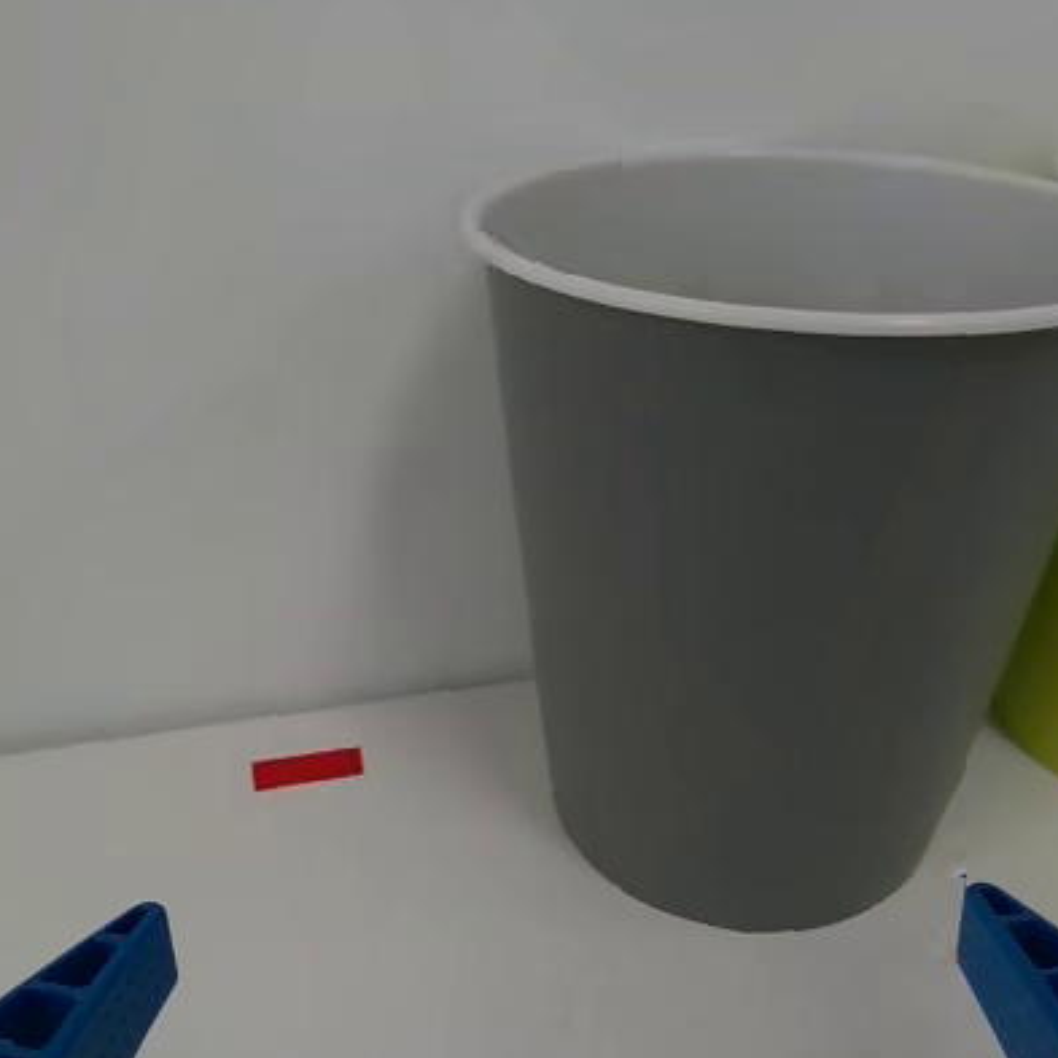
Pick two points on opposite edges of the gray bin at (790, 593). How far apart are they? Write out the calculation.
True size ≈ 26.3 cm
Edges: (813, 154), (920, 854)
Size in the image = sqrt((920 - 813)^2 + (854 - 154)^2) = 708 px
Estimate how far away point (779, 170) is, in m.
0.396
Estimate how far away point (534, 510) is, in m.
0.324
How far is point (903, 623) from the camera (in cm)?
29.5
